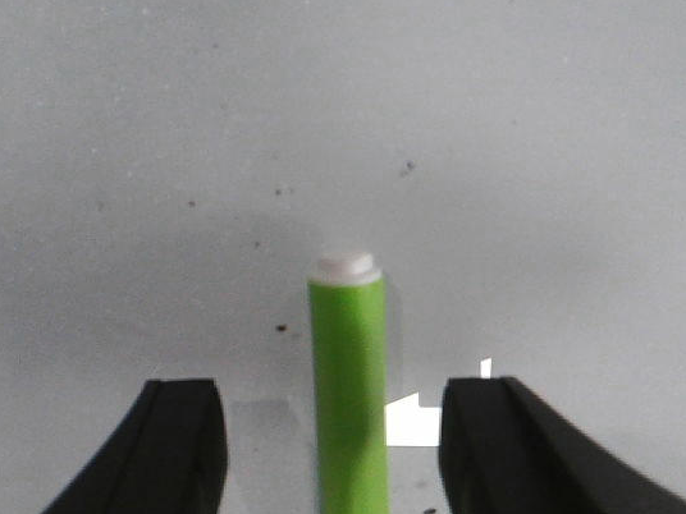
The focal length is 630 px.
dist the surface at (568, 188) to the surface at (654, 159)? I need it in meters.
0.02m
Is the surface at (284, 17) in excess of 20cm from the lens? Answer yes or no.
No
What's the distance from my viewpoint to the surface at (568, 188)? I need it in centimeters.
14cm
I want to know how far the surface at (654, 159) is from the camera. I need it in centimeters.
14cm
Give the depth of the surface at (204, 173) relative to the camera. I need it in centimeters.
13cm
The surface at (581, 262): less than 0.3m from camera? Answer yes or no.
Yes
